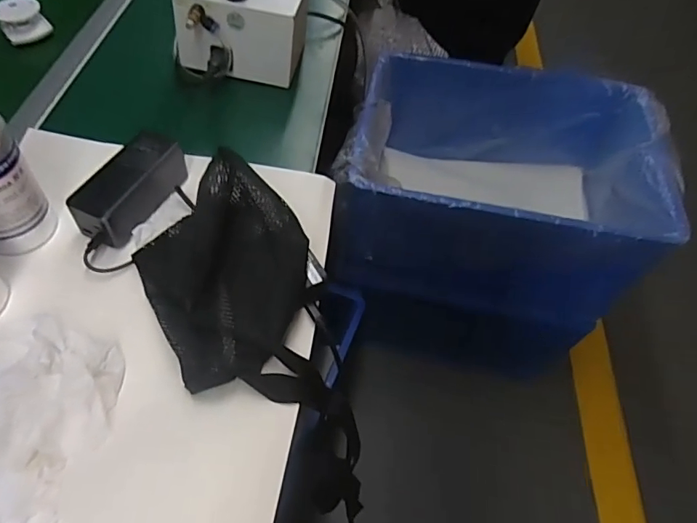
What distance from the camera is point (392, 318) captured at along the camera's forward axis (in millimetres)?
1112

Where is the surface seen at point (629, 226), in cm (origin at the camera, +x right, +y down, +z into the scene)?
(49.9, -6.2, 92.7)

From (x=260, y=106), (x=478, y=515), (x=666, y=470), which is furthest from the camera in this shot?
(x=666, y=470)

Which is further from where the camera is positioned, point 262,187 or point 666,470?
point 666,470

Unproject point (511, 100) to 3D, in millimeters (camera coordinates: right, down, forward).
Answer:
(345, -345, 1088)

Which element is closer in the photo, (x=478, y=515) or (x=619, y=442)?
(x=478, y=515)

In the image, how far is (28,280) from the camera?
1.498ft

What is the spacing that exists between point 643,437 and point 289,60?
1.34 m

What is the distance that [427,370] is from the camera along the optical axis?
1.11 meters

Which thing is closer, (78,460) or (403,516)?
(78,460)

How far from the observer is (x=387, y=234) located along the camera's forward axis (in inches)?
40.67

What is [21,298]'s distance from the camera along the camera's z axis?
1.455ft

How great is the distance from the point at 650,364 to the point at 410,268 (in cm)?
77.2

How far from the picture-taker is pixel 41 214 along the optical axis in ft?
1.54

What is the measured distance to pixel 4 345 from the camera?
0.41 meters

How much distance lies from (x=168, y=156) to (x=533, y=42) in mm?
1935

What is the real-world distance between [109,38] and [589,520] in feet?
4.07

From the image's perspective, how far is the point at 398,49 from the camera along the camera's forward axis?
3.593ft

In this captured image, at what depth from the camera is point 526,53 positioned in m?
2.06

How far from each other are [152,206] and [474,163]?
861mm

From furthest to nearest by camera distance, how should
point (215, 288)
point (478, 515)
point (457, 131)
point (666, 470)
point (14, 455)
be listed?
point (666, 470), point (457, 131), point (478, 515), point (215, 288), point (14, 455)

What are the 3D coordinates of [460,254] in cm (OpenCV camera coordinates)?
(22.3, -1.3, 101.7)

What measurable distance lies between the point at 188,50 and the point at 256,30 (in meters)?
0.10
